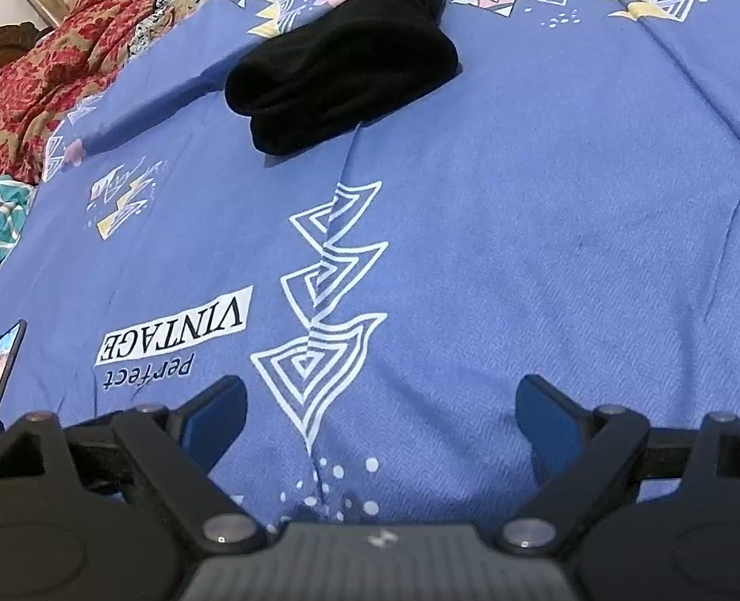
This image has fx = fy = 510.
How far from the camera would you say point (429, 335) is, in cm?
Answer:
20.4 centimetres
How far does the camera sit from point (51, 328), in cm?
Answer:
38.2 centimetres
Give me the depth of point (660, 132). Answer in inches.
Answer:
8.2 inches
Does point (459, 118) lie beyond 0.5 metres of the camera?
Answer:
no
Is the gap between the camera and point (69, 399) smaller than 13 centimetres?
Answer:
no
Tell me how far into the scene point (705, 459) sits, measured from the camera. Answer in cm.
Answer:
6.4 centimetres
